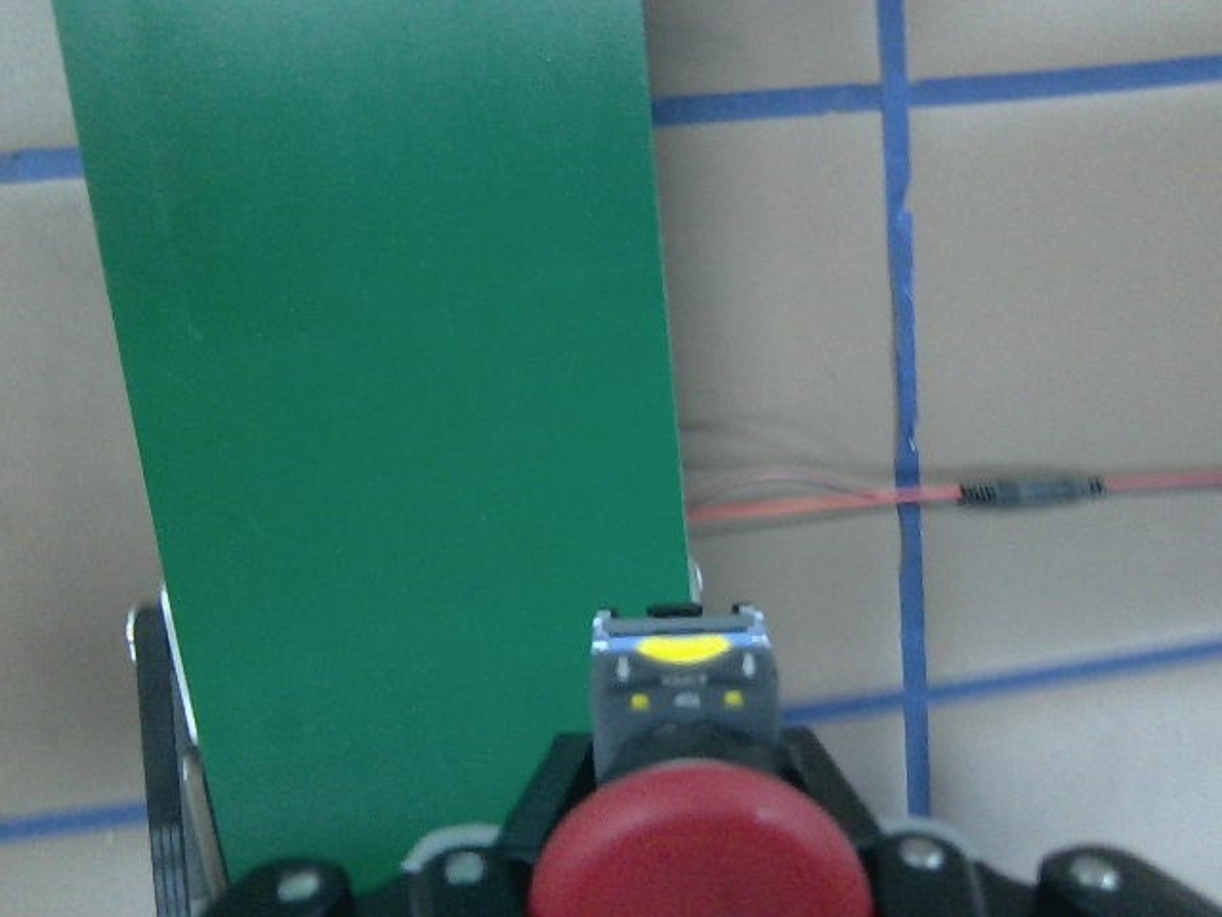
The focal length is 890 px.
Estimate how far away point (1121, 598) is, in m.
0.363
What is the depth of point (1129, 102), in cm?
32.6
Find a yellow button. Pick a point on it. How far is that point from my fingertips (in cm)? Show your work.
Where the fingertips would meet: at (680, 778), depth ≈ 16.0 cm
Yellow button: at (697, 648), depth ≈ 15.0 cm
Forward = object depth − fingertip depth = 15.0 − 16.0 = -1.0 cm
Right of the fingertips ≈ 0.2 cm
Down from the fingertips ≈ -2.6 cm
Distance = √(forward² + right² + down²) = √((-1.0)² + 0.2² + (-2.6)²) = 2.8 cm
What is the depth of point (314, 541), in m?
0.251
